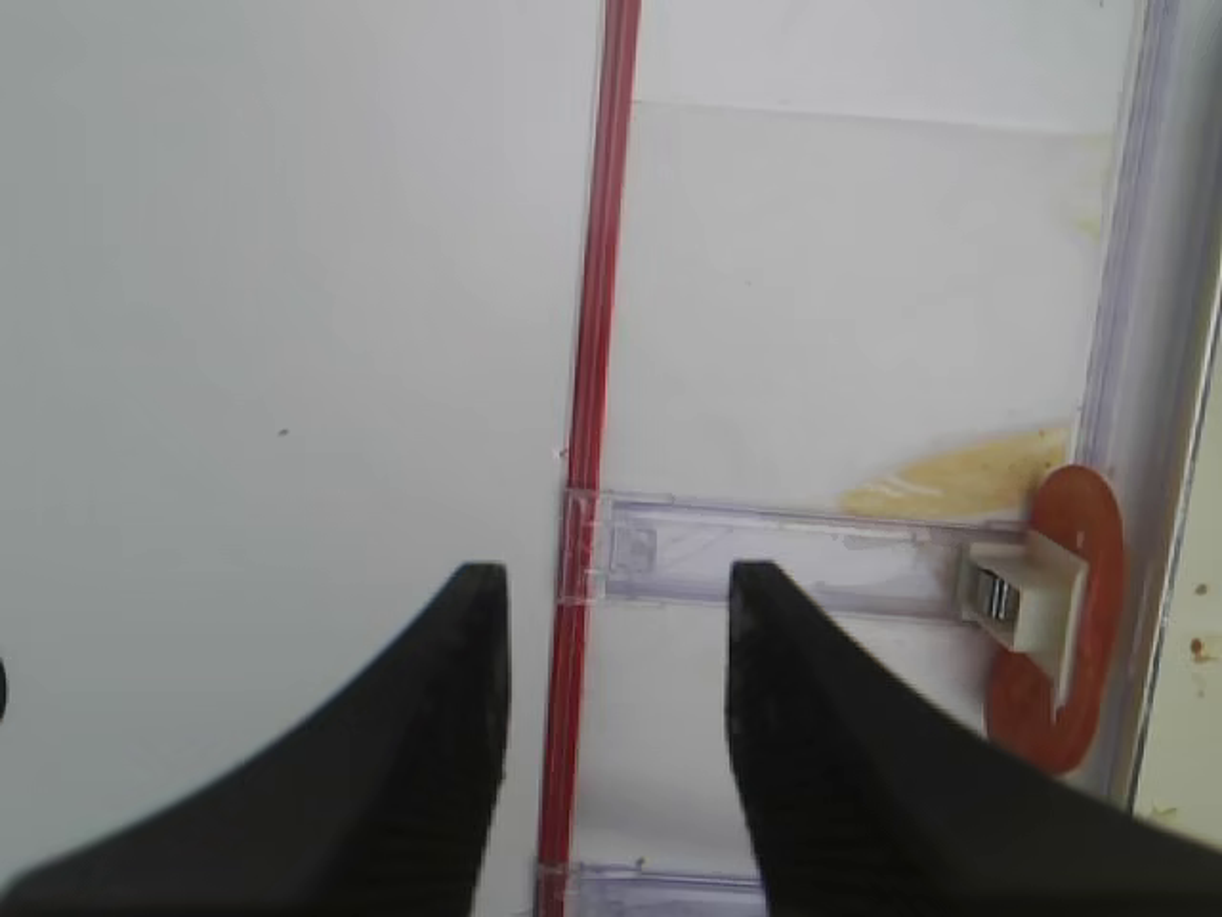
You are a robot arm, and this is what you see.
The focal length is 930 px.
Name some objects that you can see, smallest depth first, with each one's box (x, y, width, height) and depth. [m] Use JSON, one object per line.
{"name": "red oval object", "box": [985, 466, 140, 308], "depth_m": 0.282}
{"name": "red strip", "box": [537, 0, 103, 917], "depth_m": 0.292}
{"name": "clear plastic rail", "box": [561, 491, 461, 126], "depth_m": 0.314}

